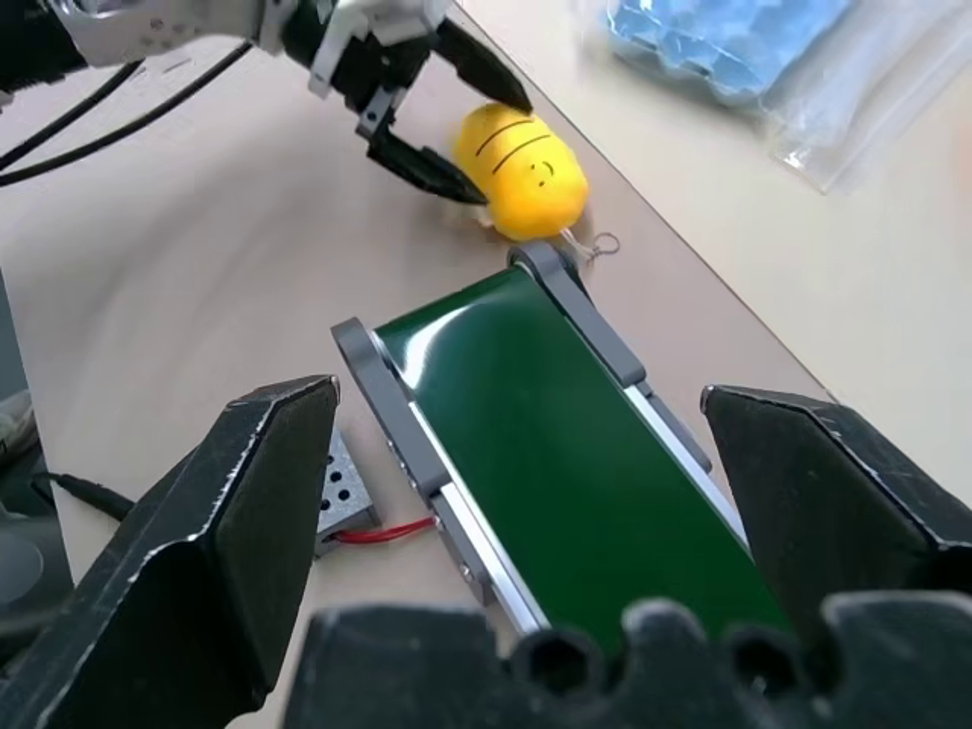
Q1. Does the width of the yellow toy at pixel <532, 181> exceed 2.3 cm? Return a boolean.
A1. true

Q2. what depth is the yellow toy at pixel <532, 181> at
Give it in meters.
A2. 0.34

